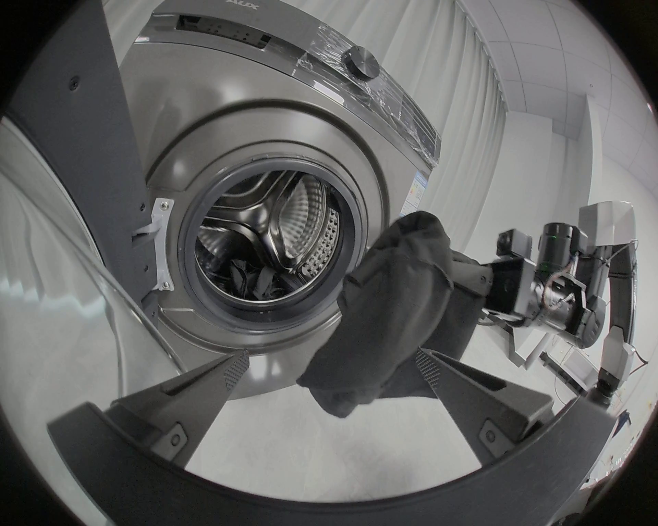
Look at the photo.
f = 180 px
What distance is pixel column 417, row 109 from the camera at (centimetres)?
26.6 centimetres
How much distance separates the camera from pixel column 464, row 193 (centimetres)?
136.6 centimetres
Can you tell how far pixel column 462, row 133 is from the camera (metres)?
0.979 metres
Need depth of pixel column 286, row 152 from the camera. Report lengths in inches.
8.3 inches
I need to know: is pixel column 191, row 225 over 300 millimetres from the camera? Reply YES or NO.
NO
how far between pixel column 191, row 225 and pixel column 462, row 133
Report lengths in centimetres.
173.3 centimetres
